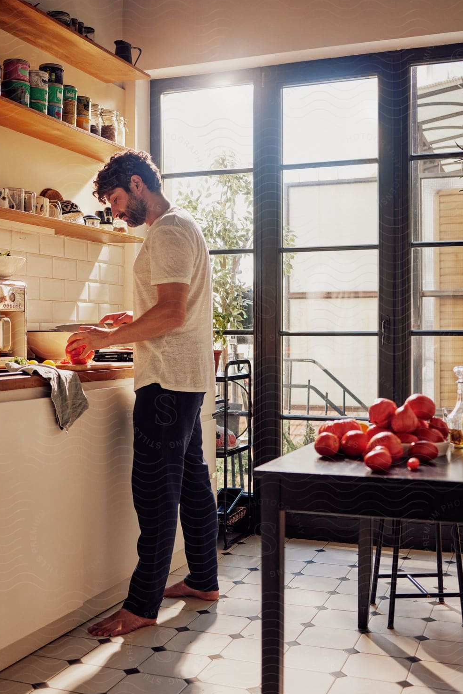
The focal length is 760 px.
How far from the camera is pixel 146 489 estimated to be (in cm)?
258

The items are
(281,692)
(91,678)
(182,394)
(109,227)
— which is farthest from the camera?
(109,227)

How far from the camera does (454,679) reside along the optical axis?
2210 millimetres

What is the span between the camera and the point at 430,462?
1655 millimetres

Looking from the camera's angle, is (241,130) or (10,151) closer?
(10,151)

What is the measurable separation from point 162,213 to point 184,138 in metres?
1.45

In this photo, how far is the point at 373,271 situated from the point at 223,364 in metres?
0.87

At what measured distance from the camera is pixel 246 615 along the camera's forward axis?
272 centimetres

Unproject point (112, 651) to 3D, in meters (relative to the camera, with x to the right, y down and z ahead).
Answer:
(-0.38, 0.97, 2.38)

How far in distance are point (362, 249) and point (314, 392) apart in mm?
744

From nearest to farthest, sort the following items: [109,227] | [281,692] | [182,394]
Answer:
[281,692] → [182,394] → [109,227]

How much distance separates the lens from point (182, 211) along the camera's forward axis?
2.66m

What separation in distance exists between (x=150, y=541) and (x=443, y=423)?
1.13m

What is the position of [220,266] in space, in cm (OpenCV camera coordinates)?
(-6, -42, 394)

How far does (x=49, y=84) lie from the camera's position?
298 centimetres

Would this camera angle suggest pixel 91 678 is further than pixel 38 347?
No

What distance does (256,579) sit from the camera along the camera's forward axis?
3.13 m

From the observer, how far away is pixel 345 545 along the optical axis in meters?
3.69

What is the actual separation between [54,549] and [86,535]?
199mm

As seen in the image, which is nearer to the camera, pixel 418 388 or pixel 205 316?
pixel 205 316

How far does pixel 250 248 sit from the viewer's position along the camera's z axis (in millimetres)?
3893

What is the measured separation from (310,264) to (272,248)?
8.2 inches

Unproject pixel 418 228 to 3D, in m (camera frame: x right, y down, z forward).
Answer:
(0.89, -0.57, 3.64)
